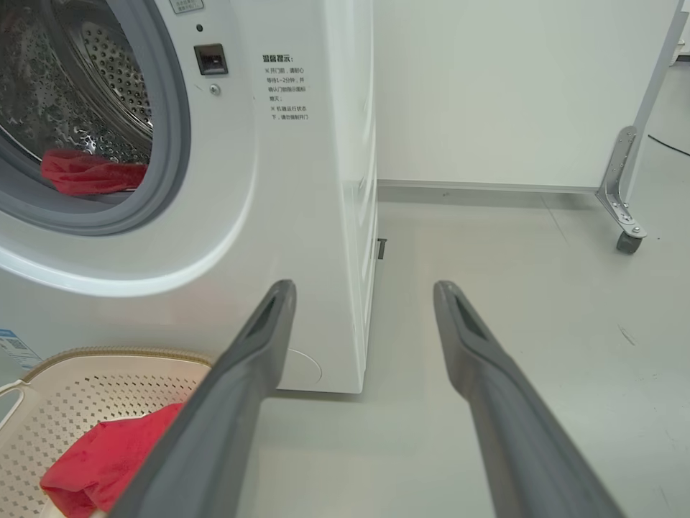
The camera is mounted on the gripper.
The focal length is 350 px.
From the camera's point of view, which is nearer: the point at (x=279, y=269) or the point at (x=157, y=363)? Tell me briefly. The point at (x=279, y=269).
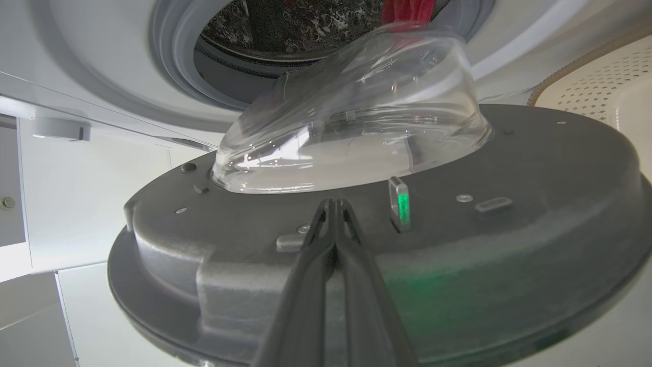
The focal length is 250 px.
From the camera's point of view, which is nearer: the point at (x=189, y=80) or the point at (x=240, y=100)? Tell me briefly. The point at (x=189, y=80).
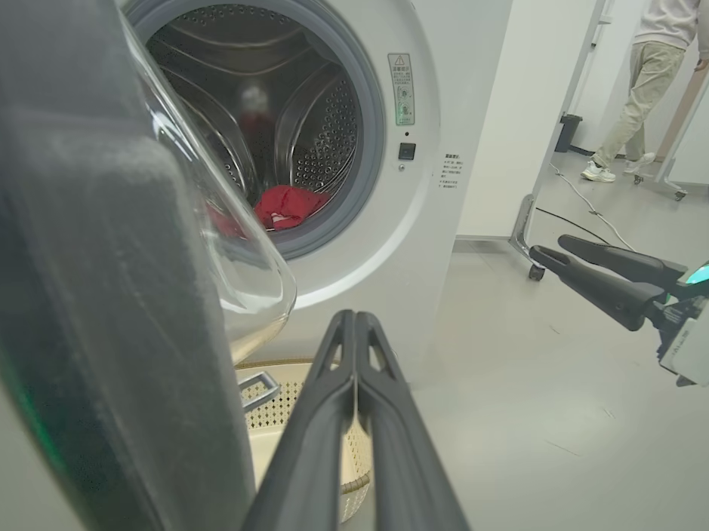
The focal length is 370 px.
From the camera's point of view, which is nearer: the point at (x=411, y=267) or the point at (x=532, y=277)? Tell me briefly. The point at (x=411, y=267).
